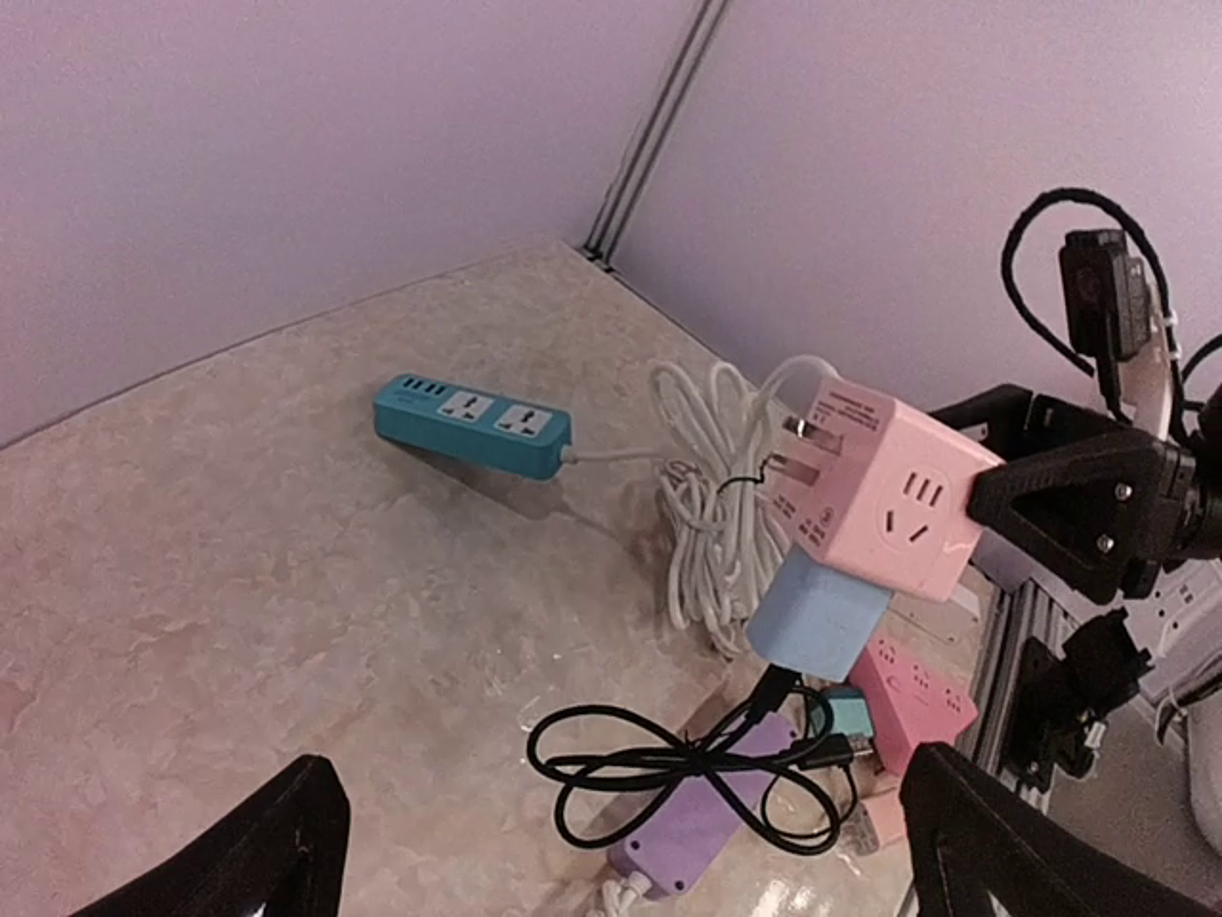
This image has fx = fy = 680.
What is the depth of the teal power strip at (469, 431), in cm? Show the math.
Actual size ≈ 5.4 cm
Endpoints: (462, 458), (480, 390)
Size in the image = sqrt((480 - 462)^2 + (458 - 390)^2) = 70 px
Distance from the camera = focal length * actual size / size in the image = 680 * 5.4 / 70 = 52.5 cm
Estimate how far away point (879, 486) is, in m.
0.21
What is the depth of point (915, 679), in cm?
51.2
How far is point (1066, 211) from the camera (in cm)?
56.4
